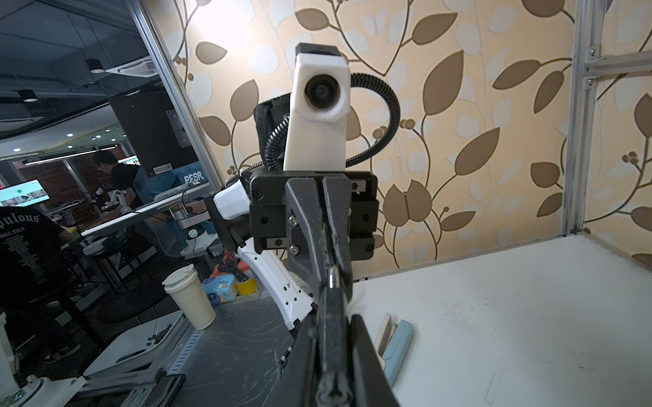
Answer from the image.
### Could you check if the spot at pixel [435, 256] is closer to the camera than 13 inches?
No.

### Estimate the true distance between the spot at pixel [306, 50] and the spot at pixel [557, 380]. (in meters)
They're about 0.606 meters apart.

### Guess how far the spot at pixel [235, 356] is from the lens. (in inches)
Estimated at 24.3 inches.

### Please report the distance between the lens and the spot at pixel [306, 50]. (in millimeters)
143 millimeters or so.

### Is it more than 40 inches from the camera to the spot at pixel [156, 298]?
Yes.

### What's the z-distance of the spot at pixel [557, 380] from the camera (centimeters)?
Its depth is about 39.2 centimeters.

